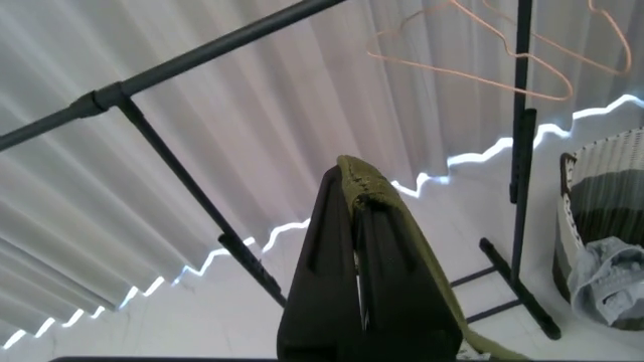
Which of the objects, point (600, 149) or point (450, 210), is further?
point (450, 210)

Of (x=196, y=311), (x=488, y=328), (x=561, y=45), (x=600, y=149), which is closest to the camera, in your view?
(x=600, y=149)

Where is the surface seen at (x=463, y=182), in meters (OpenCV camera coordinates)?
(0.684, -0.004, 1.567)

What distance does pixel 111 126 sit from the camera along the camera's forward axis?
1.225m

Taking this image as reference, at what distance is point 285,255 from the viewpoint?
1645 millimetres

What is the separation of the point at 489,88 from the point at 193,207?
4.726 ft

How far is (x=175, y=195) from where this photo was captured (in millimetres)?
1497

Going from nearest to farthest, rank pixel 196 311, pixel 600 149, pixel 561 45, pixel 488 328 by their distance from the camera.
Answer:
pixel 600 149 < pixel 488 328 < pixel 561 45 < pixel 196 311

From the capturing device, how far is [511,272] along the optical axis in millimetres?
1097

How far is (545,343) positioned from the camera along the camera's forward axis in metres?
1.009

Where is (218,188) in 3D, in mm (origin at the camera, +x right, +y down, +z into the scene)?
(-460, 24, 1472)

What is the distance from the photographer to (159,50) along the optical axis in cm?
108.8

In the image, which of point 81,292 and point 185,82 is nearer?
point 185,82

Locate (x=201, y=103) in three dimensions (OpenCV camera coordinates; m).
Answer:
(-0.450, -0.303, 1.226)

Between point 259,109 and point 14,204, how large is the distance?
3.573 feet

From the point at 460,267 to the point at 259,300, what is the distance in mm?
891

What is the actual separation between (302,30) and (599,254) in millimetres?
1043

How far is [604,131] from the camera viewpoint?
1.499m

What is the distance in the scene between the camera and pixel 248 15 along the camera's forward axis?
106.3 centimetres

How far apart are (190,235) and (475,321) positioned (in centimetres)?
134.8

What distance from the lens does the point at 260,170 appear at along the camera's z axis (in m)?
1.479

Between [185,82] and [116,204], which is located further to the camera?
[116,204]

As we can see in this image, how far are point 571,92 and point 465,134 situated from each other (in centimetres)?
46.8
